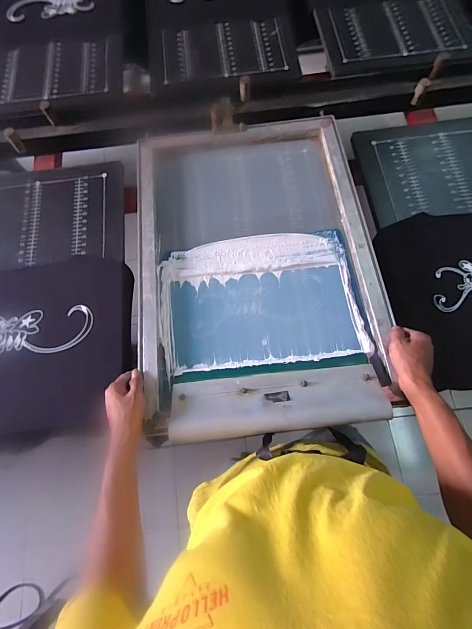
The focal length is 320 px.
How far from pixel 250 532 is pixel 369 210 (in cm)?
65.4

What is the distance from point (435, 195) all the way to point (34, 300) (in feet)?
2.927

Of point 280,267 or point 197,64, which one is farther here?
point 197,64

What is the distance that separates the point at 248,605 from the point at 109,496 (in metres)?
0.282

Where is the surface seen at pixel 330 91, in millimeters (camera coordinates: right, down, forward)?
(232, -546, 789)

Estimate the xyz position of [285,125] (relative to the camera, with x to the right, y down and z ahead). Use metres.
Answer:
(0.115, -0.438, 0.747)

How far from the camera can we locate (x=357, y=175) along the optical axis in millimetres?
745

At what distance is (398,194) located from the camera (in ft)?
2.320

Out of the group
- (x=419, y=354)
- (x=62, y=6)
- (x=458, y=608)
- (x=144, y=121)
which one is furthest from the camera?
(x=62, y=6)

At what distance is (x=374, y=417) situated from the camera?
482 millimetres

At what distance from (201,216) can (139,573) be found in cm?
63.1

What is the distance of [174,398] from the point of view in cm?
54.4

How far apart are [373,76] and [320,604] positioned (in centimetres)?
99.5

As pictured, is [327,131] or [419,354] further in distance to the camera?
[327,131]

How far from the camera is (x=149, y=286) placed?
62.6cm

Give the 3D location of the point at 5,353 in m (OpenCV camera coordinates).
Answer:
(-0.455, 0.077, 0.635)

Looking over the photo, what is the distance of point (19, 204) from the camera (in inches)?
28.84

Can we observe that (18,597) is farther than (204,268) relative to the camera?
Yes

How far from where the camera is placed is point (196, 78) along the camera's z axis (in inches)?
32.64

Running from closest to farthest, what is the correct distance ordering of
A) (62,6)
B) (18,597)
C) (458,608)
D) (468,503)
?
(458,608) → (468,503) → (62,6) → (18,597)

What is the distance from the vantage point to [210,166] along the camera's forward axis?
0.730 meters

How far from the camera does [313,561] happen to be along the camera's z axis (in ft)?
0.830

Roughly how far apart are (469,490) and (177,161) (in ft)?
2.574
